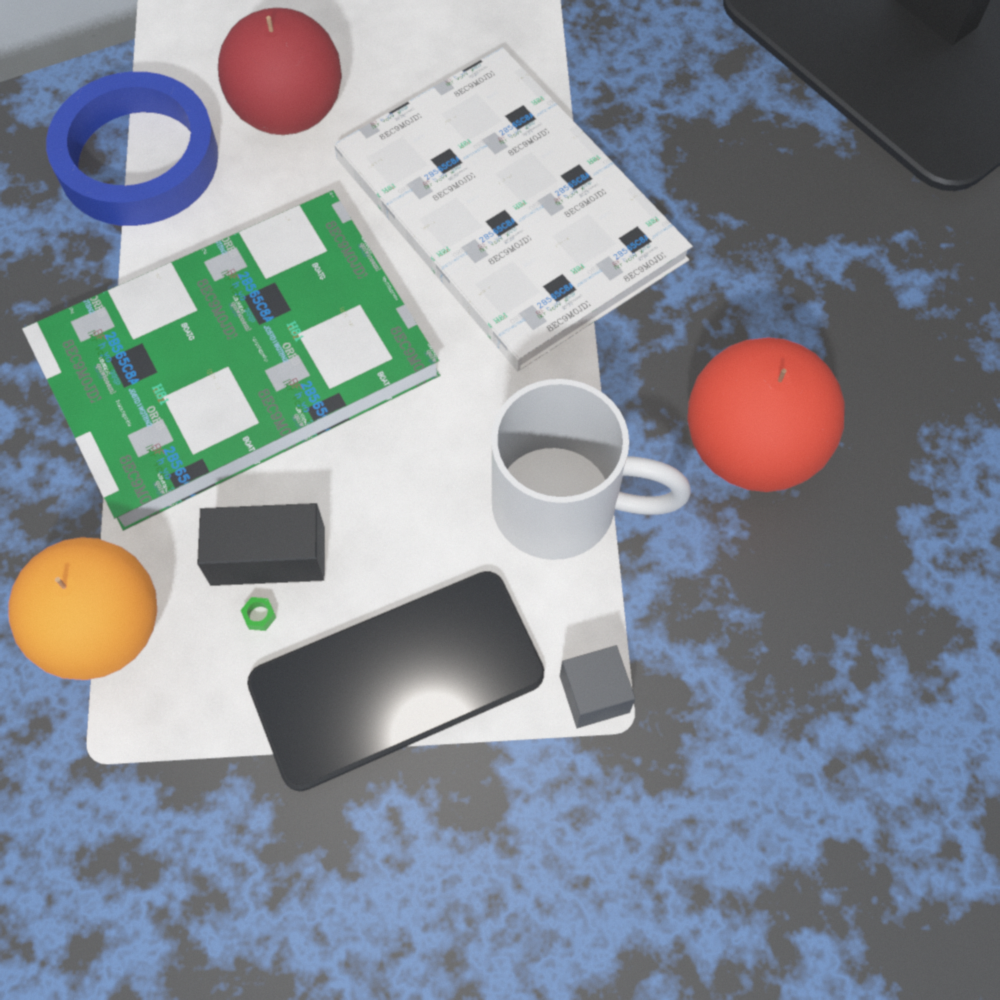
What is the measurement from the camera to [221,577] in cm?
68.6

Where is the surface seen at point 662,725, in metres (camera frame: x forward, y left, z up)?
(0.669, -0.085, -0.118)

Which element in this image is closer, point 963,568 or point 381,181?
point 963,568

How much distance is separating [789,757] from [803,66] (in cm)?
45.3

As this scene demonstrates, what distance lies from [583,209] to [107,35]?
1.775ft

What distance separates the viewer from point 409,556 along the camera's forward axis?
2.316 ft

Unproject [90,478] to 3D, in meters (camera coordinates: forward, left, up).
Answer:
(0.724, 0.232, 0.012)

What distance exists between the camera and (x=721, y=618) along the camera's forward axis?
2.274 ft

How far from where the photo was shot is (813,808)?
65.3 centimetres

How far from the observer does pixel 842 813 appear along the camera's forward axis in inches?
25.66

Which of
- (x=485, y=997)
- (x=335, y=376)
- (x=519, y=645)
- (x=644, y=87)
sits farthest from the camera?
(x=644, y=87)

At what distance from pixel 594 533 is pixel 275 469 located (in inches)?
7.33

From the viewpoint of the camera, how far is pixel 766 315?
0.77 m

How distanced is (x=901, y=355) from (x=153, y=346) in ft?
1.44

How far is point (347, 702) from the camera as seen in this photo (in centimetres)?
66.5

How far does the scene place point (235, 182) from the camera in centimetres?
80.6

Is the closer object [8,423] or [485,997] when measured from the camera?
[485,997]
